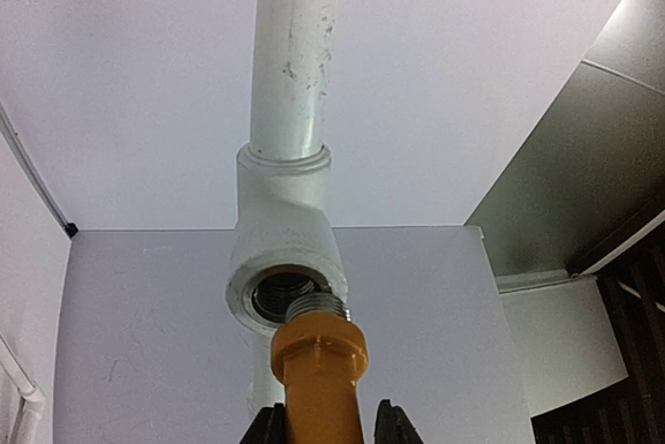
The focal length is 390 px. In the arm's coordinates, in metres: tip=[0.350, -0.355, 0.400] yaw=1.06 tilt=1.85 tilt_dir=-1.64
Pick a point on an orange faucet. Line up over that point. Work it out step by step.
Orange faucet: pixel (319, 355)
Where the gripper would land: (284, 427)
Offset right in the picture ≈ -0.008 m (as if seen from straight overhead; perspective puts the point's pixel right of the landing spot)
Offset up in the picture ≈ -0.017 m (as if seen from straight overhead; perspective puts the point's pixel above the landing spot)
Picture right, in the arm's axes = (cos(yaw), sin(yaw)) = (cos(1.06), sin(1.06)) = (0.489, 0.872)
Picture up, in the arm's axes = (-sin(yaw), cos(yaw)) = (-0.872, 0.489)
Move = offset right · picture right + offset up · picture up = -0.008 · (0.489, 0.872) + (-0.017) · (-0.872, 0.489) = (0.011, -0.015) m
Goal = tip + move = (0.350, -0.355) + (0.011, -0.015) = (0.361, -0.370) m
Distance to move = √(0.011² + (-0.015)²) = 0.019 m
Already lined up (within 0.02 m)? 0.019 < 0.02, so yes
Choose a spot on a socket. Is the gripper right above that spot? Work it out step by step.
Socket: pixel (273, 295)
Where the gripper would land: (284, 427)
Offset right in the picture ≈ -0.031 m
Offset up in the picture ≈ -0.029 m (as if seen from straight overhead; perspective puts the point's pixel above the landing spot)
Picture right, in the arm's axes = (cos(yaw), sin(yaw)) = (cos(1.06), sin(1.06)) = (0.489, 0.872)
Picture up, in the arm's axes = (-sin(yaw), cos(yaw)) = (-0.872, 0.489)
Move = offset right · picture right + offset up · picture up = -0.031 · (0.489, 0.872) + (-0.029) · (-0.872, 0.489) = (0.010, -0.041) m
Goal = tip + move = (0.350, -0.355) + (0.010, -0.041) = (0.360, -0.396) m
Distance to move = √(0.010² + (-0.041)²) = 0.042 m
Lined up (within 0.02 m)? 0.042 ≥ 0.02, so no
